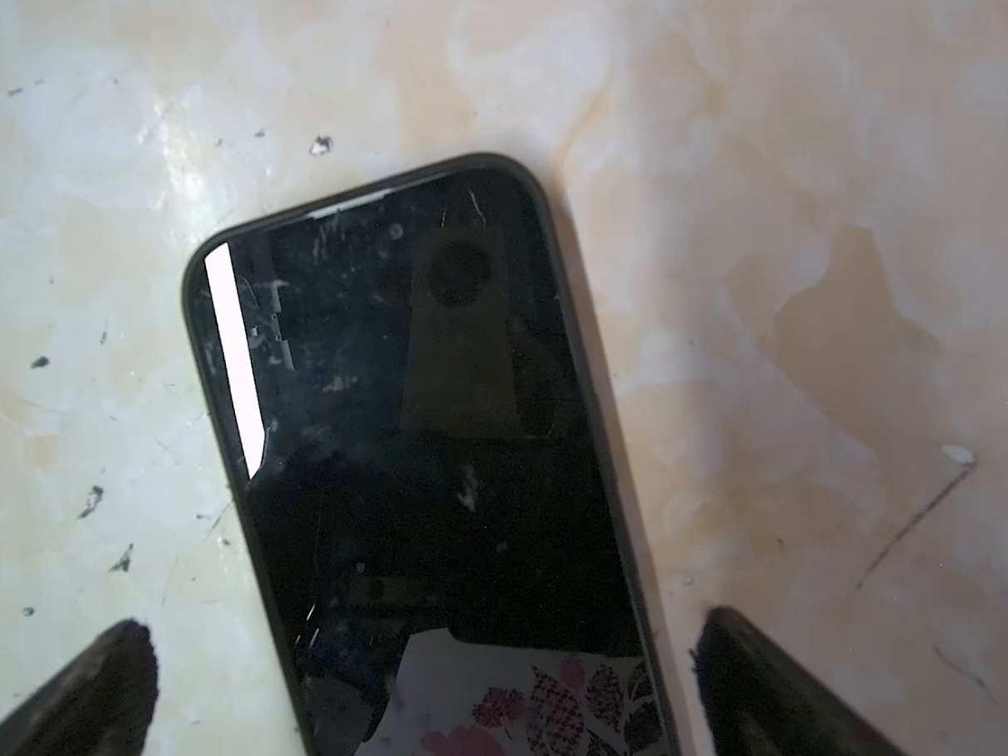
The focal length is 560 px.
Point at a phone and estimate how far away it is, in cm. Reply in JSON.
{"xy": [376, 313], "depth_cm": 11.0}
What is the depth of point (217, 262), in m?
0.112
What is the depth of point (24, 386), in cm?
12.5
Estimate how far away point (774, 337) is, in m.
0.116
